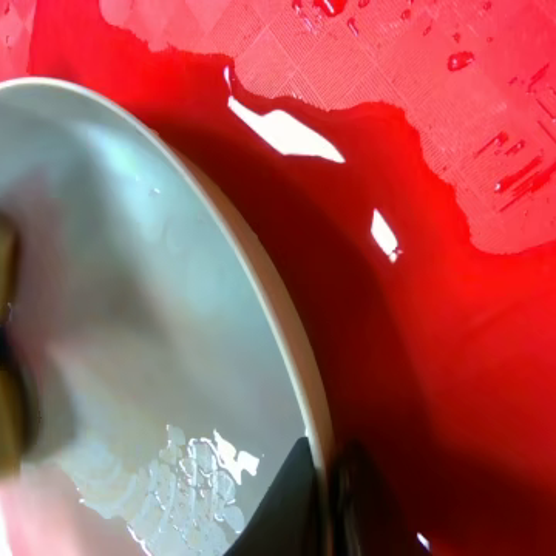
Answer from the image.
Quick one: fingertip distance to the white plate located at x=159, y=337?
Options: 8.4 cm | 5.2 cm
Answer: 5.2 cm
